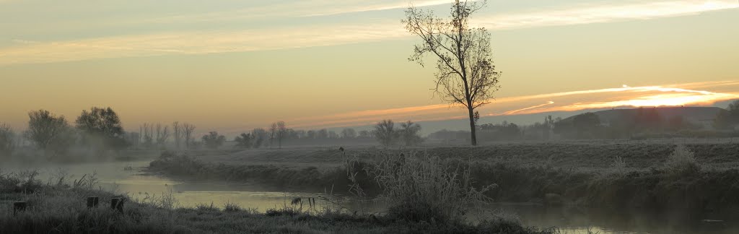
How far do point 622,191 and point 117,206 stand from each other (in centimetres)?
1949

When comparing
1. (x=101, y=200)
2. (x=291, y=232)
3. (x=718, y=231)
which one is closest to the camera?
(x=291, y=232)

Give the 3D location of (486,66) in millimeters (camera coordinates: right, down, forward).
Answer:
(7411, -3235, 39281)

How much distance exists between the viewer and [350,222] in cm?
1302

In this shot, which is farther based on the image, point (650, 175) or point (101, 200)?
point (650, 175)

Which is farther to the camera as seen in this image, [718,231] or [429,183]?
[718,231]

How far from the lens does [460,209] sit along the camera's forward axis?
13.1m

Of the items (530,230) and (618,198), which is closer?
(530,230)

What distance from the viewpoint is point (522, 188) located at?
28.4m

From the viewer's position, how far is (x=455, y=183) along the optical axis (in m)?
13.7

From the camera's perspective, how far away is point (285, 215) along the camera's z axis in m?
14.1

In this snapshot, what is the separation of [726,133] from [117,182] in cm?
5321

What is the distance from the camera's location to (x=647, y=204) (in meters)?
23.4

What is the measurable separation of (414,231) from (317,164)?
35.8 metres

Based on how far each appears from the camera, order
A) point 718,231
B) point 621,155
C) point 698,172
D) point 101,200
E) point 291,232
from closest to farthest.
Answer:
point 291,232, point 101,200, point 718,231, point 698,172, point 621,155

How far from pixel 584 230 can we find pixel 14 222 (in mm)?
14251

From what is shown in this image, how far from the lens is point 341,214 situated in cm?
1372

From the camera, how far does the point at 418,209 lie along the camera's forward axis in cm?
1276

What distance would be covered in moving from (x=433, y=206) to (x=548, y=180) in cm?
1643

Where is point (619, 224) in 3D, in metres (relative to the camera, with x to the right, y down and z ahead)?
(7.83, 3.38, 19.34)

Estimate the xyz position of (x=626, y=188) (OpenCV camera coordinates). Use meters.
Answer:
(10.12, 2.80, 24.30)

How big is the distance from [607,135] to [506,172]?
177ft

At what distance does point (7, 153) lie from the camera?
261 feet
